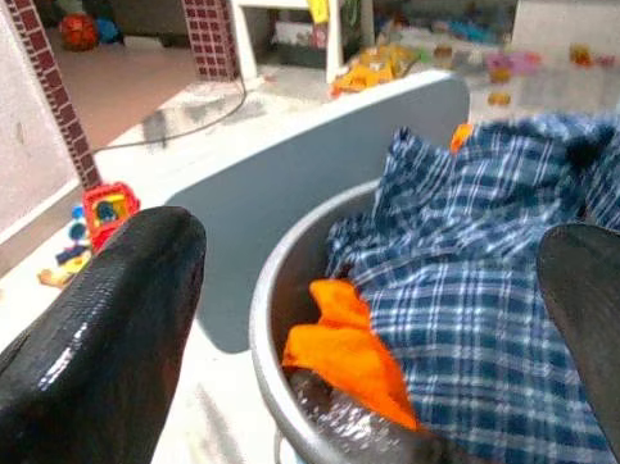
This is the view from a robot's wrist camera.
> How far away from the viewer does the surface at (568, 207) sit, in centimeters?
The camera is 35.4cm from the surface at (568, 207).
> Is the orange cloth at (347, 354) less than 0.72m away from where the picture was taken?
yes
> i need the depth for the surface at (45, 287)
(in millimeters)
Roughly 1310mm from the viewpoint.
